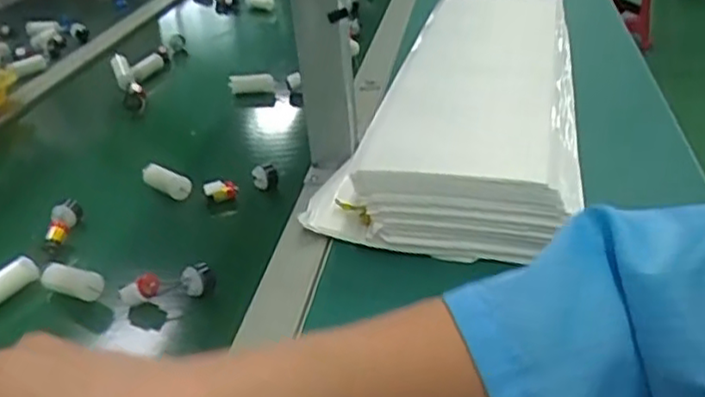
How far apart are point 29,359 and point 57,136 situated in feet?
3.921

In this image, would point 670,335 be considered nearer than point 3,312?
Yes

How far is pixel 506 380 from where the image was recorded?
0.914 ft

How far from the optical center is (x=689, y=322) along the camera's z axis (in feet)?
0.859

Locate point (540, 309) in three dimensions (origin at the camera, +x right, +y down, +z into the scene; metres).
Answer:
(0.079, 0.047, 0.290)

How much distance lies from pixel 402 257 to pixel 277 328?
128mm

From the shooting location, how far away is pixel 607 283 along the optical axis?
0.976 feet

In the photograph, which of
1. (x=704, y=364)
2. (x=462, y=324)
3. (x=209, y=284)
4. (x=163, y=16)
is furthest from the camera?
(x=163, y=16)

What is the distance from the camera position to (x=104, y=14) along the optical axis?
4.347 feet

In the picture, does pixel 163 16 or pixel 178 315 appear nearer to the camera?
pixel 178 315

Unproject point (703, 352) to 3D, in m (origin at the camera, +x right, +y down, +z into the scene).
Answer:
(0.131, 0.057, 0.256)

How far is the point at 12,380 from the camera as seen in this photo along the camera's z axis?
0.248 meters

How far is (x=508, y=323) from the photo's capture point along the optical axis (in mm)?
285

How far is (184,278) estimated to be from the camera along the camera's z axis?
494 mm

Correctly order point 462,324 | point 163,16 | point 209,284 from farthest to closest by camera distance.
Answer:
point 163,16 > point 209,284 > point 462,324

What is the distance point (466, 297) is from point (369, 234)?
0.716 ft

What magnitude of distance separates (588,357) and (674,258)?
0.053m

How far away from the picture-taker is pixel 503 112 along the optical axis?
26.01 inches

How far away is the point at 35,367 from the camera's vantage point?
9.97 inches

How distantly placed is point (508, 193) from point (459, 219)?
0.039 m

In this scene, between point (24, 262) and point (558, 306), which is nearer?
point (558, 306)

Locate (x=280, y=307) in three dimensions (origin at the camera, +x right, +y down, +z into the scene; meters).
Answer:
(-0.059, 0.089, 0.563)
